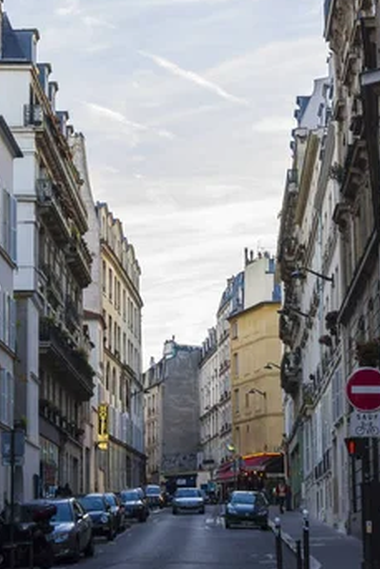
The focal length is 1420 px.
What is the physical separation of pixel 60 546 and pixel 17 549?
1365 mm

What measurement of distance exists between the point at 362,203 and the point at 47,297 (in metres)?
25.6

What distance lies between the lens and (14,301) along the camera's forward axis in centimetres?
4791

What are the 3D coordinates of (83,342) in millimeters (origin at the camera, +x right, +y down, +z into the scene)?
(-5558, 3040, 74411)

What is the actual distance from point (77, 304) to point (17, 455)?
4378cm

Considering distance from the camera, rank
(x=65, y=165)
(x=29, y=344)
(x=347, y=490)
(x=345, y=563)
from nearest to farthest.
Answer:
1. (x=345, y=563)
2. (x=347, y=490)
3. (x=29, y=344)
4. (x=65, y=165)

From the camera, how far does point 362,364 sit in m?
28.7

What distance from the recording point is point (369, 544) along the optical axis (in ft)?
64.0

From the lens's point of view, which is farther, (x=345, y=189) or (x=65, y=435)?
(x=65, y=435)

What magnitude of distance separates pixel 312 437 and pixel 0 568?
38.1 m

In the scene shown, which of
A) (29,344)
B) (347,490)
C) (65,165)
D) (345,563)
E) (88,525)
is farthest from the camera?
(65,165)

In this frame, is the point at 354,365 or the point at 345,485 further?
the point at 345,485

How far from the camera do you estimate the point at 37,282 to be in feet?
178

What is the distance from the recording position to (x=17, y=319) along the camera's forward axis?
2026 inches

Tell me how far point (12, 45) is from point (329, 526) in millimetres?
23007

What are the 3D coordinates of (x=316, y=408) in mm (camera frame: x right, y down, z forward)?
(5425, 5355, 61341)

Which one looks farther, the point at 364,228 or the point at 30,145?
the point at 30,145

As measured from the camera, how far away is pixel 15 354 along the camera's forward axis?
48246 millimetres

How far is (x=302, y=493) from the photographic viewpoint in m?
72.8

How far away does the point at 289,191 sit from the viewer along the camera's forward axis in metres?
77.2

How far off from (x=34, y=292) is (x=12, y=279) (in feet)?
19.3

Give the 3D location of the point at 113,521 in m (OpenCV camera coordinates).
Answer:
(-2.27, 7.05, 42.24)

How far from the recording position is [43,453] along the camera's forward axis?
57303mm
